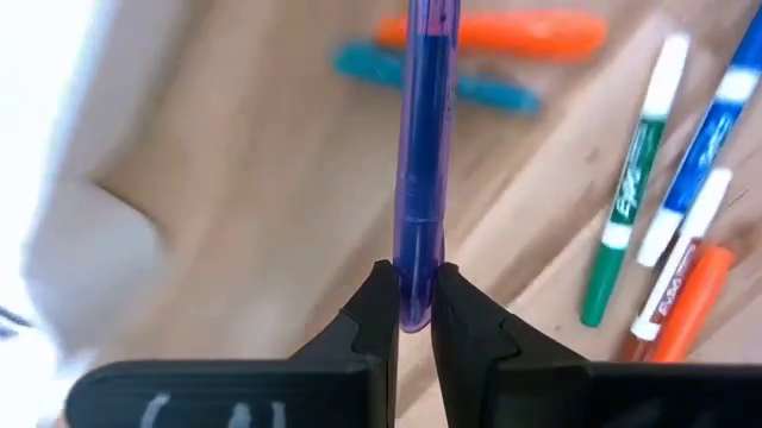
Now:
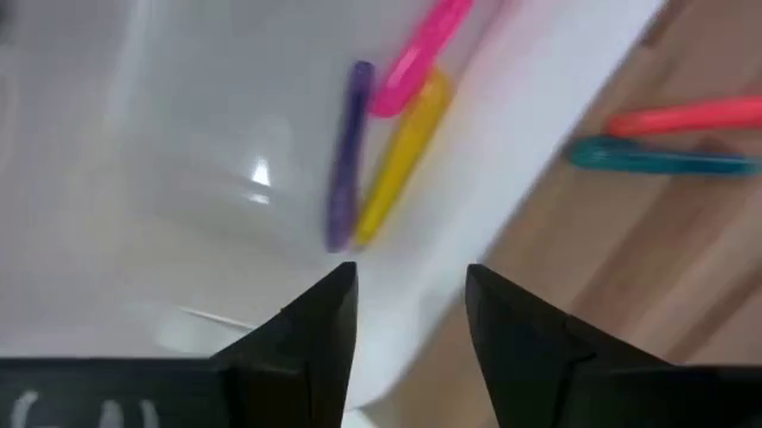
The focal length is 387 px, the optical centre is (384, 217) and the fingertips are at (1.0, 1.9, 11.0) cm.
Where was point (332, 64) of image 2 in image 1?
out of view
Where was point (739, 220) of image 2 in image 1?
[530, 168]
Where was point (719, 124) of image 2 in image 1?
[496, 44]
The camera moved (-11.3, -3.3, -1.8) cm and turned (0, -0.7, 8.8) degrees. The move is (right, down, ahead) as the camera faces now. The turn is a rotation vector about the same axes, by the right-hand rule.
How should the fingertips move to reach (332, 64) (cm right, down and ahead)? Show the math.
Match in image 1: out of view, so can't triangulate
Estimated depth ≈ 16.5 cm
Right of the camera = (x - centre x) * depth / focal length = (332 - 384) * 16.5 / 387 = -2.2 cm
Down from the camera = (y - centre y) * depth / focal length = (64 - 217) * 16.5 / 387 = -6.5 cm
Offset = (right, down, depth) - fingertips = (-2.2, -6.5, 16.5) - (1.0, 1.9, 11.0) = (-3.2, -8.4, 5.5) cm
Between the fingers? no
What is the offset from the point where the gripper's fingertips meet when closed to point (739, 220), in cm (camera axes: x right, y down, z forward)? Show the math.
Match in image 1: (530, 168)
Lens distortion: small
With the camera's turn undone = (530, 168) rotated by (0, 0.7, -8.8) degrees = (526, 146)
Disparity in x = 526 - 739 = -213 px
Pixels from centre = 526 - 384 = 142 px
Depth = (focal length * move right - pixels from centre * move ahead) / disparity = (387 * (-11.3) - 142 * (-1.8)) / (-213) = (-4373.1 - (-255.6)) / (-213) = -4117.5 / (-213) = 19.3 cm
Right of the camera ≈ 18.0 cm
Down from the camera ≈ 0.2 cm
Offset = (right, down, depth) - fingertips = (18.0, 0.2, 19.3) - (1.0, 1.9, 11.0) = (17.0, -1.7, 8.3) cm
Between the fingers? no
